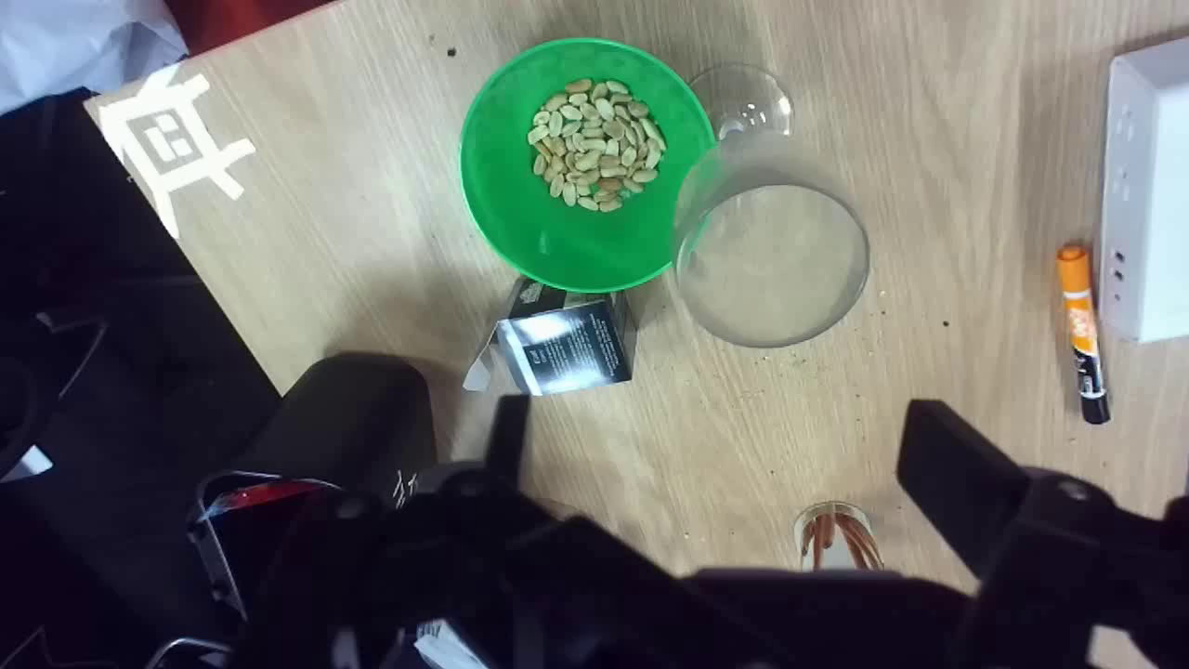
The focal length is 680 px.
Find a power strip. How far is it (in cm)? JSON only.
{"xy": [1156, 200], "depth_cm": 39.5}
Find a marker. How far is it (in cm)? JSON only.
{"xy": [1083, 335], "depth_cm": 49.2}
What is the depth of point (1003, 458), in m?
0.129
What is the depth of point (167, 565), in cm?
203.0
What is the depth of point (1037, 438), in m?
0.567
